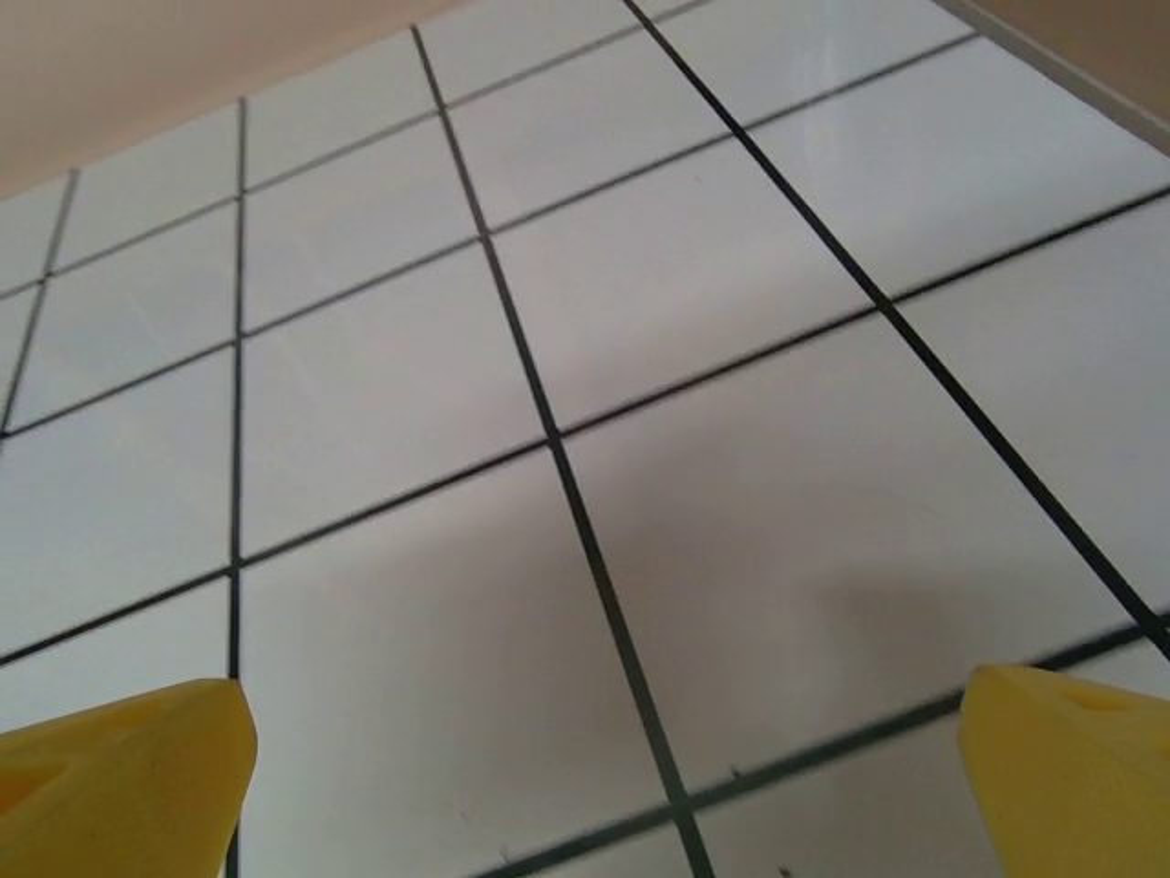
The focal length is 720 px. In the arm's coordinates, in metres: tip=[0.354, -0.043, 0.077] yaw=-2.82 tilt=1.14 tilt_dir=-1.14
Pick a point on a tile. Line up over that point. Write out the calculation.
Tile: pixel (384, 205)
Where the gripper would land: (680, 816)
Error right in the picture ~ -0.099 m
Error up in the picture ~ 0.229 m
Picture right, in the arm's axes = (cos(yaw), sin(yaw)) = (cos(-2.82), sin(-2.82)) = (-0.949, -0.316)
Picture up, in the arm's axes = (-sin(yaw), cos(yaw)) = (0.316, -0.949)
Move = error right * picture right + error up * picture up = -0.099 * (-0.949, -0.316) + 0.229 * (0.316, -0.949) = (0.166, -0.186) m
New position = tip + move = (0.354, -0.043) + (0.166, -0.186) = (0.520, -0.229) m
Distance to move = sqrt(0.166**2 + (-0.186)**2) = 0.249 m
Lined up to begin with (within 0.02 m)? 0.249 >= 0.02, so no
